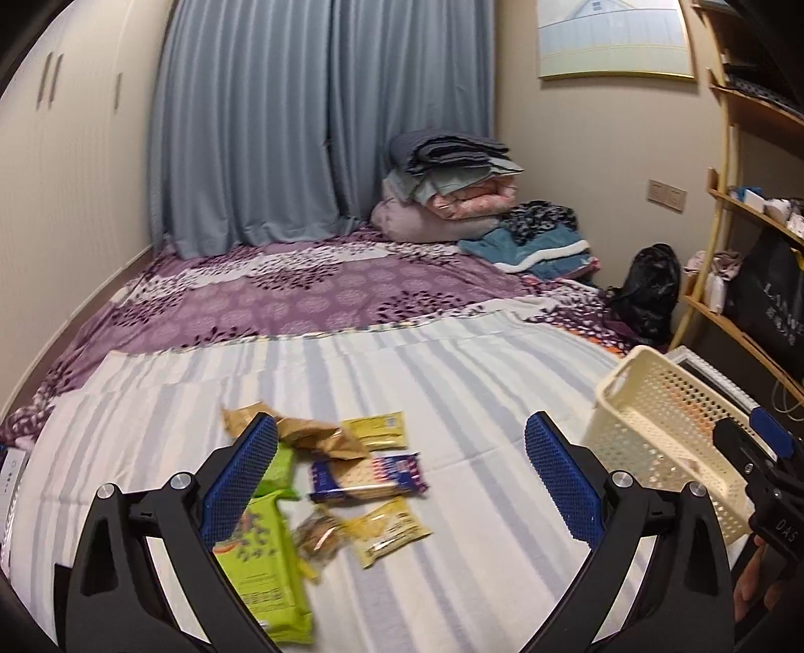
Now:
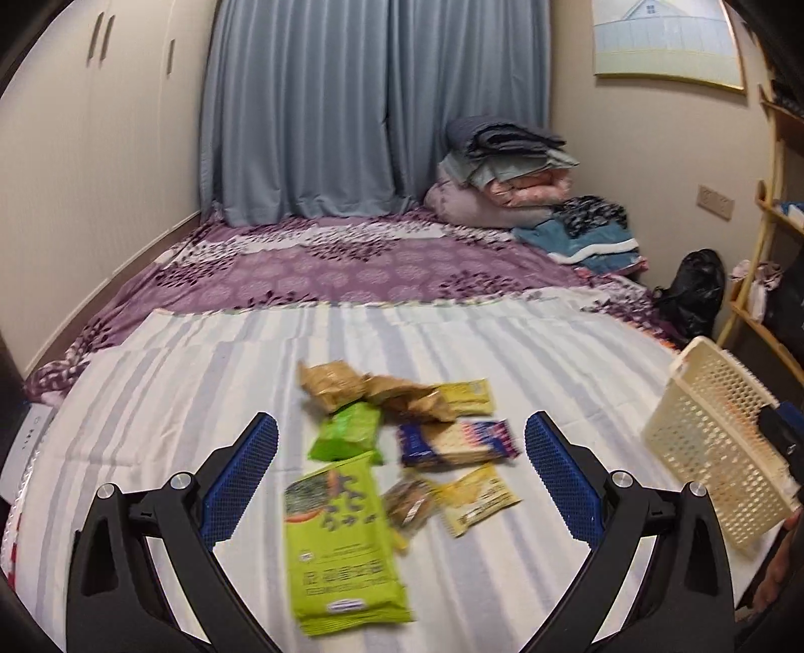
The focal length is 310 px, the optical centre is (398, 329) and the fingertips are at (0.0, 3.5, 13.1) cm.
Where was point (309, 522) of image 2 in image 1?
[229, 553]
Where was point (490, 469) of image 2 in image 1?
[400, 503]
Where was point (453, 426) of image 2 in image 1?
[362, 462]
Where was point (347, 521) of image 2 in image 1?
[256, 553]
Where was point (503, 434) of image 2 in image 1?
[412, 469]
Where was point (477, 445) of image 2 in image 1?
[384, 481]
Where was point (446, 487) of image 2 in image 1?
[353, 522]
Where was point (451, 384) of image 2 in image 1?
[366, 419]
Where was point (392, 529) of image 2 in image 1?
[301, 560]
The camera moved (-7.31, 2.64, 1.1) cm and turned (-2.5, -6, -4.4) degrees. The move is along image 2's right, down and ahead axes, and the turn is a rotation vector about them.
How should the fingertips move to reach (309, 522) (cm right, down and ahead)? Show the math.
In image 1: (229, 553)
Lens distortion: too large to triangulate
Depth by eye ≈ 19.8 cm
Right of the camera ≈ -6.9 cm
Down from the camera ≈ 14.9 cm
Offset = (right, down, depth) − fingertips = (-6.9, 14.9, 19.8) − (0.0, 3.5, 13.1) = (-6.9, 11.4, 6.7) cm
Would the fingertips close on that exact spot? no
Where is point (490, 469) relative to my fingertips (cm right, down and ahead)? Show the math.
In image 1: (400, 503)
Lens distortion: too large to triangulate
Depth by eye ≈ 27.4 cm
Right of the camera ≈ 9.1 cm
Down from the camera ≈ 13.9 cm
Offset = (right, down, depth) − fingertips = (9.1, 13.9, 27.4) − (0.0, 3.5, 13.1) = (9.1, 10.4, 14.3) cm
Would the fingertips close on that exact spot? no
